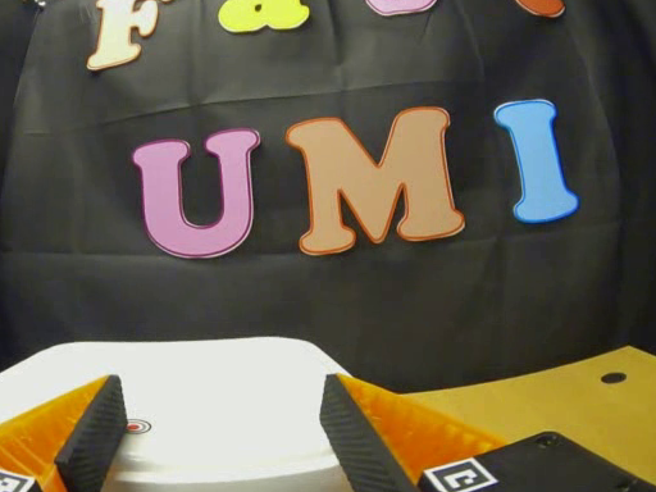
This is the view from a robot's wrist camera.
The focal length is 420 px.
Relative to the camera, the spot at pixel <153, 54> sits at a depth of 32in.
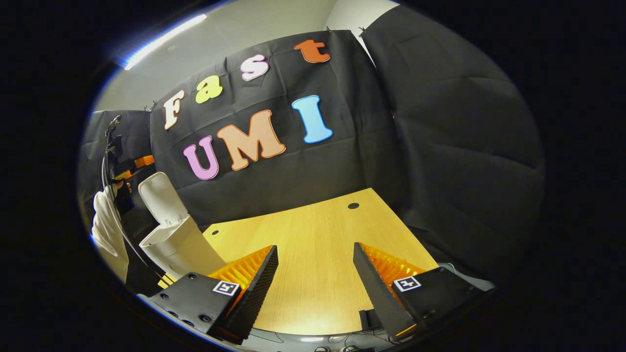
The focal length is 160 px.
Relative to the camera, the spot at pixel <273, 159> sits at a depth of 33in.
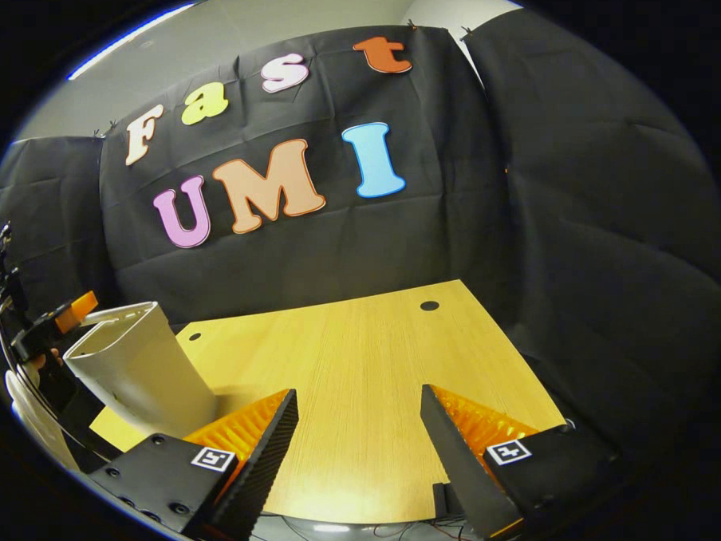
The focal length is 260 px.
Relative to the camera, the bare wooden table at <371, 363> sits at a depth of 20in.
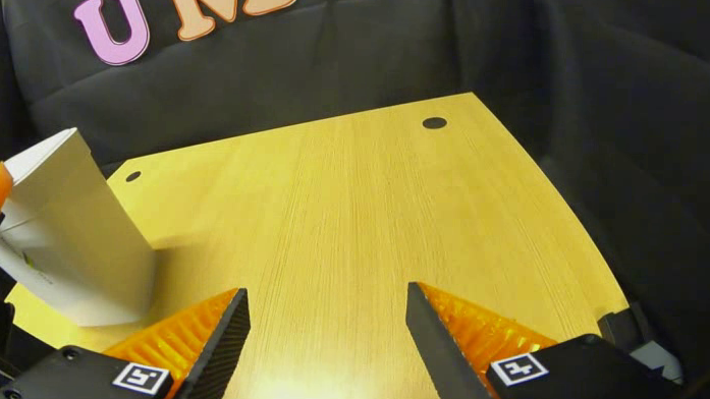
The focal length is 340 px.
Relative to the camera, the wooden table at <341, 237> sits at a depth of 18in.
